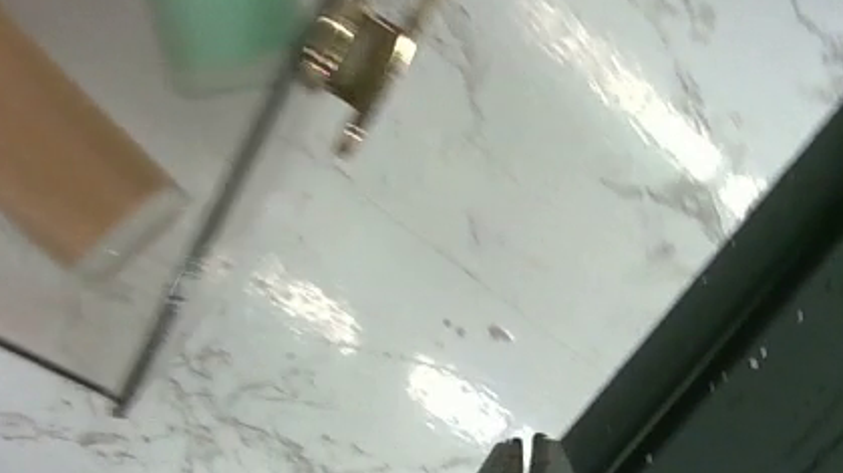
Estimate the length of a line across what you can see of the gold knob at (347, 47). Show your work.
Physical size ≈ 2.0 cm
Opposite edges: (313, 27), (398, 78)
Size in the image = √((398 − 313)² + (78 − 27)²) = 99 px
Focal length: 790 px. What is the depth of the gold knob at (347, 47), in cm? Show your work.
Distance = focal length × physical size / size in the image = 790 × 2.0 / 99 = 16.0 cm
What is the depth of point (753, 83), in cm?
28.6
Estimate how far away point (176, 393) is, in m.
0.290
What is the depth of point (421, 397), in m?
0.305
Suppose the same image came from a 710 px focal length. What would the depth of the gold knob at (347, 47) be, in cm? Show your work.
Distance = focal length × physical size / size in the image = 710 × 2.0 / 99 = 14.3 cm
